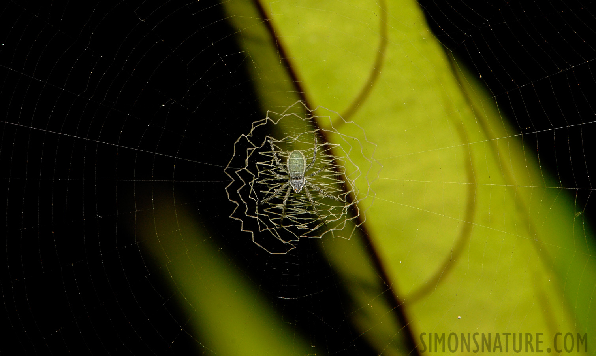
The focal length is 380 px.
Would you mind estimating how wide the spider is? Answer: That'd be about 0.9 cm.
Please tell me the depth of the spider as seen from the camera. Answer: The spider sits about 5.0 cm away.
